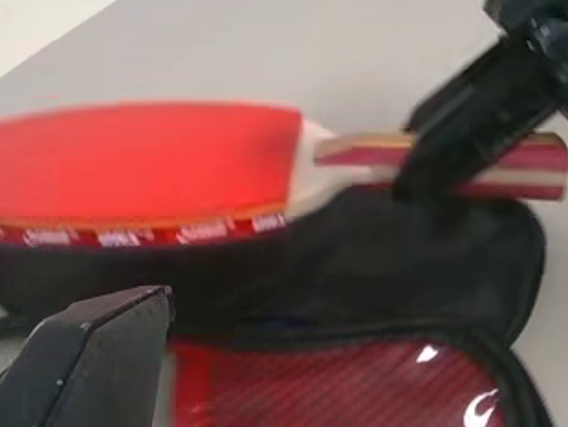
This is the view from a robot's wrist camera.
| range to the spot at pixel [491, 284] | 0.289m |
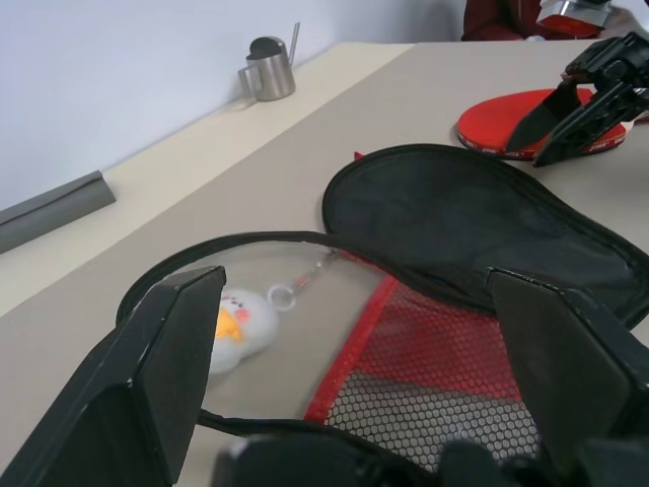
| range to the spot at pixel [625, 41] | 0.298m |
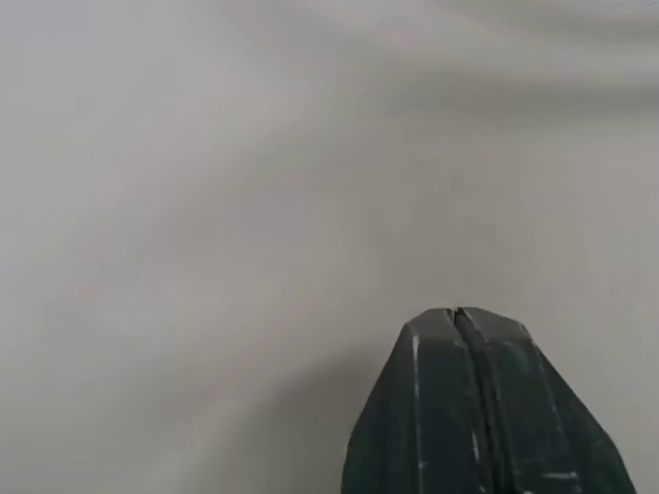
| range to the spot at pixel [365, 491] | 0.063m |
